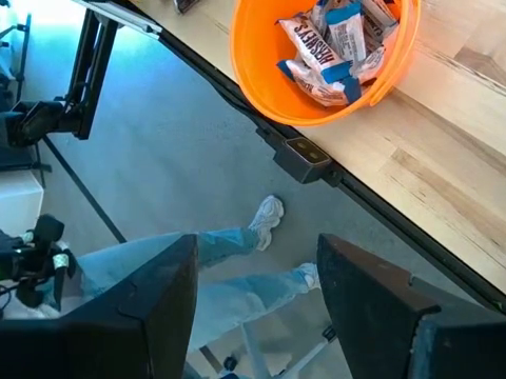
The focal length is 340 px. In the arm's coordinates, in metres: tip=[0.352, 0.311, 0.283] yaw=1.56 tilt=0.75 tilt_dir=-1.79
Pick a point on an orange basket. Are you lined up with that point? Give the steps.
Orange basket: pixel (261, 46)
Where the gripper would land, going straight down: (449, 160)
Offset right in the picture ≈ -0.153 m
Offset up in the picture ≈ 0.105 m
Picture right, in the arm's axes = (cos(yaw), sin(yaw)) = (cos(1.56), sin(1.56)) = (0.011, 1.000)
Picture up, in the arm's axes = (-sin(yaw), cos(yaw)) = (-1.000, 0.011)
Move = offset right × picture right + offset up × picture up = -0.153 × (0.011, 1.000) + 0.105 × (-1.000, 0.011) = (-0.107, -0.152) m
Goal = tip + move = (0.352, 0.311) + (-0.107, -0.152) = (0.245, 0.159) m
Distance to move = √((-0.107)² + (-0.152)²) = 0.186 m
Lined up (within 0.02 m)? 0.186 ≥ 0.02, so no
